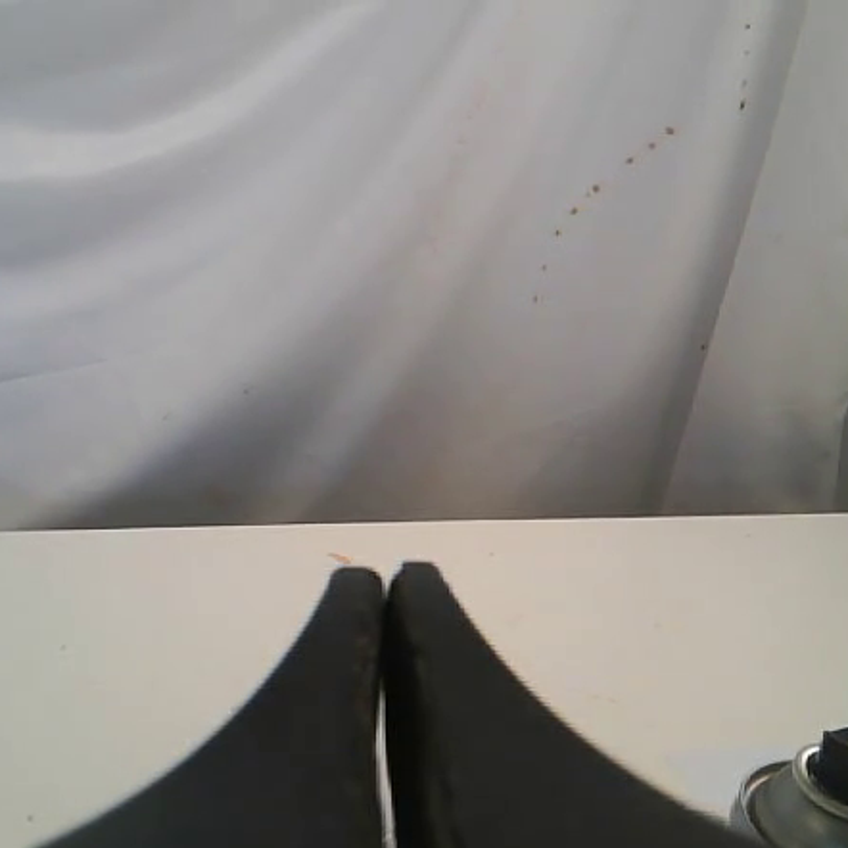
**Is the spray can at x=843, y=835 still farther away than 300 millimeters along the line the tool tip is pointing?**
Nope

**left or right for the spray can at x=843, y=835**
right

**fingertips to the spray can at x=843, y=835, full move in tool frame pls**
162 millimeters to the right; 185 millimeters down; 163 millimeters forward

